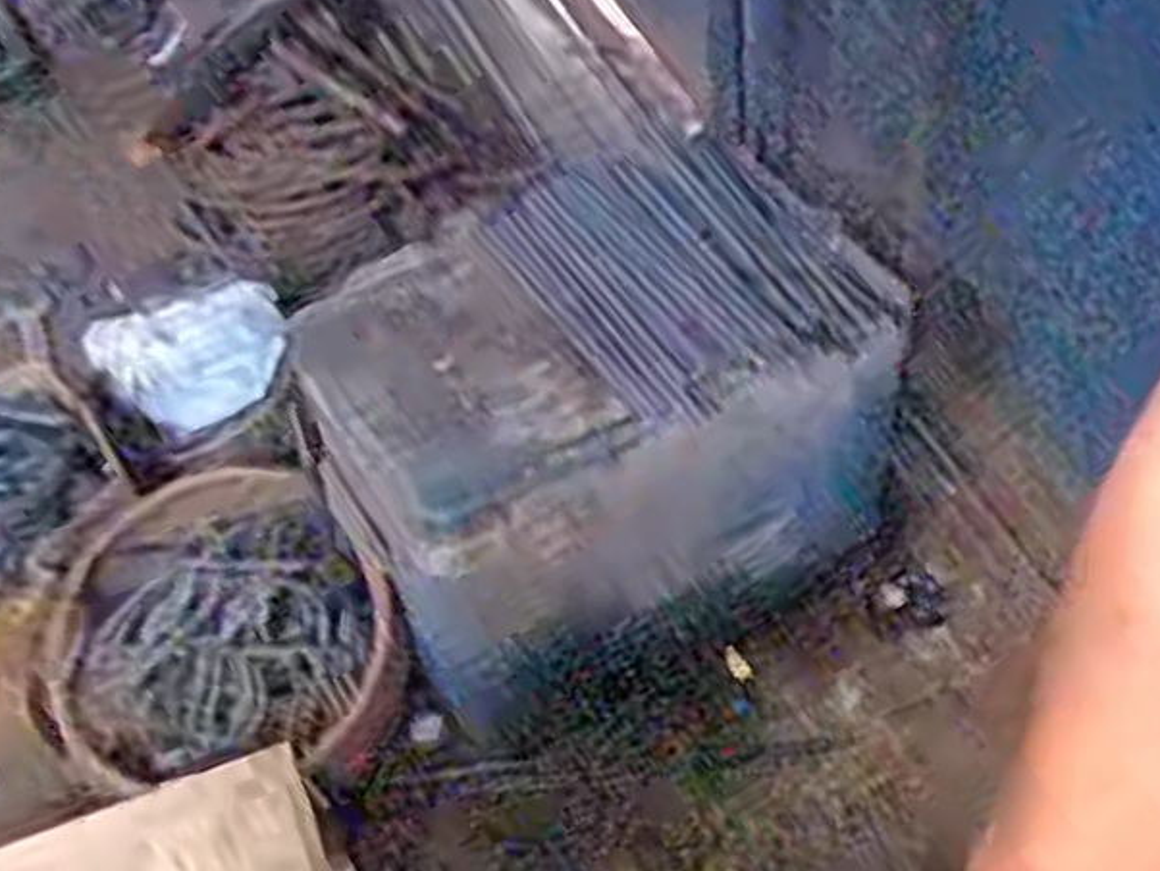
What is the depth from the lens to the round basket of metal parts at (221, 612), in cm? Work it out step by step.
Edges: (33, 655), (412, 653)
Physical size across the view: about 34.7 cm
Size in the image = sqrt((412 - 33)^2 + (655 - 653)^2) = 379 px
Focal length: about 1480 px
Distance = focal length * physical size / size in the image = 1480 * 34.7 / 379 = 135.5 cm
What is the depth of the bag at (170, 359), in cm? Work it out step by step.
Edges: (93, 371), (282, 311)
Physical size across the view: about 21.5 cm
Size in the image = sqrt((282 - 93)^2 + (371 - 311)^2) = 198 px
Distance = focal length * physical size / size in the image = 1480 * 21.5 / 198 = 160.7 cm
